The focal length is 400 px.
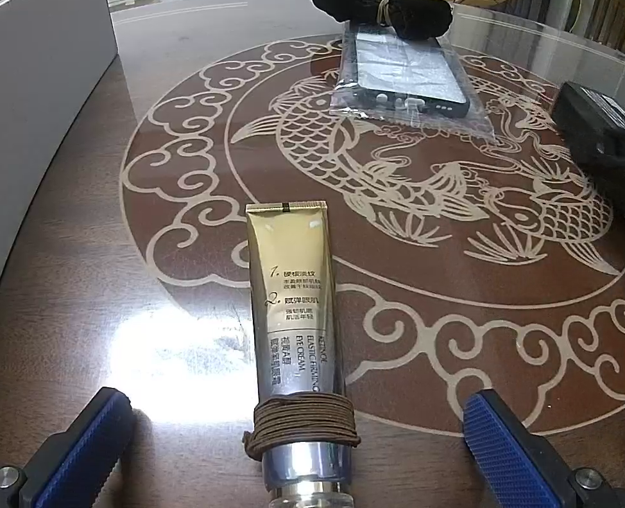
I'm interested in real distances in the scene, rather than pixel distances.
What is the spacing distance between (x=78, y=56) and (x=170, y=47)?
77mm

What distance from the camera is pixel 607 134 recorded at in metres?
0.131

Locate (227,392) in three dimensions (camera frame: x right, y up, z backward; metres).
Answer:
(-0.020, -0.032, -0.087)

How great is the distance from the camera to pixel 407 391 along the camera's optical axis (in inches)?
3.50

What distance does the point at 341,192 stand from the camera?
13.3cm

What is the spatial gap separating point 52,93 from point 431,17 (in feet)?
0.706

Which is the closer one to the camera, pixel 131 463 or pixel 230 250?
pixel 131 463

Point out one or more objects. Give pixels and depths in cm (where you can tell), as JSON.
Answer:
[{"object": "tube", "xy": [296, 324], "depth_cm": 8.9}, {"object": "dark brown cord", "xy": [303, 423]}, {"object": "black cloth roll", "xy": [380, 9], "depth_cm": 21.5}, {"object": "table", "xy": [68, 246], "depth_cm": 11.4}, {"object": "dark phone case", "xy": [402, 76], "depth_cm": 18.0}]

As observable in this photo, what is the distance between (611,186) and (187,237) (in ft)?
0.564

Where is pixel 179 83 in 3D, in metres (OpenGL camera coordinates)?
(-0.069, 0.091, -0.188)

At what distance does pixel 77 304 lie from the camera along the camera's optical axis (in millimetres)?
100

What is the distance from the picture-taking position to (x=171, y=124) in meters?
0.161

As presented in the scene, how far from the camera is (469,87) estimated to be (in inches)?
7.60

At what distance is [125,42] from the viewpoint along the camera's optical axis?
0.245m

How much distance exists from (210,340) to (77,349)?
3.8 centimetres

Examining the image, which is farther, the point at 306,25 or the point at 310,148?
the point at 306,25

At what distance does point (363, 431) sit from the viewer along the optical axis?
0.083 m

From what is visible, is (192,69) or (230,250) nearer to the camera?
(230,250)
